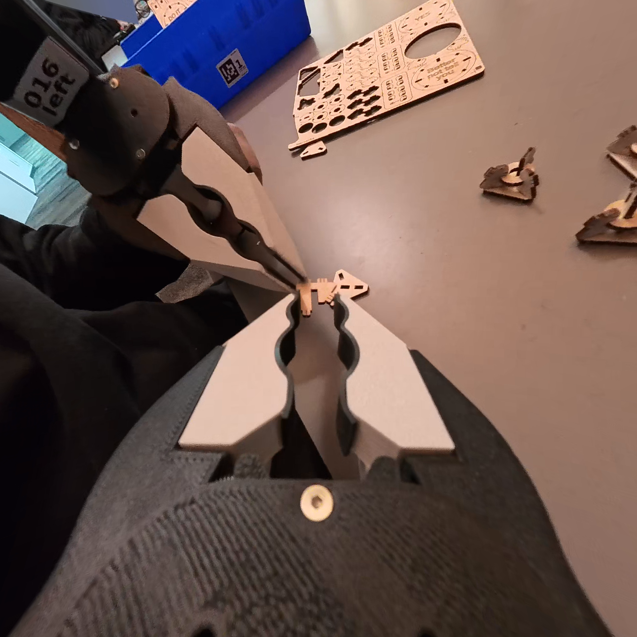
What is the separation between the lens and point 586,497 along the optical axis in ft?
0.342

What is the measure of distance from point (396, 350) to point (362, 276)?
0.105 meters

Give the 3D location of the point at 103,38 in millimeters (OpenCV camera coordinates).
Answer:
(-1081, -1408, 1343)

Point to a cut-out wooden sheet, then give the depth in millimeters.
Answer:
(386, 79), 277 millimeters

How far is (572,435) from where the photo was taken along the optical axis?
0.113 m

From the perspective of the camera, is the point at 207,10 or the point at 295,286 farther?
the point at 207,10

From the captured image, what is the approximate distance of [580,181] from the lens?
0.157m

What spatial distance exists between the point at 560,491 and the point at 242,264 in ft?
0.581

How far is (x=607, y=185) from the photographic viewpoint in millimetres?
150

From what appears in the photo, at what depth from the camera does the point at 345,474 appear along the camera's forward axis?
0.461 ft

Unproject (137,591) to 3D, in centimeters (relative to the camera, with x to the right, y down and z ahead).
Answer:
(-2.7, 4.1, 4.0)

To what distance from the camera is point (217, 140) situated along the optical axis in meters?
0.148

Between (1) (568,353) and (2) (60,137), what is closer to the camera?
(1) (568,353)

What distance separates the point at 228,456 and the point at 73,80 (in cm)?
20.7

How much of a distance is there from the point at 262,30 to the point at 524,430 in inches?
22.18

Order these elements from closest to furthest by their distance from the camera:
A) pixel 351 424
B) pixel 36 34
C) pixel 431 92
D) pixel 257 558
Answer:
pixel 257 558 → pixel 351 424 → pixel 36 34 → pixel 431 92

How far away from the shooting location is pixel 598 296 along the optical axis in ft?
0.427

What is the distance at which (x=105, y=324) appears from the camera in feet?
0.720

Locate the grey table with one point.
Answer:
(448,310)
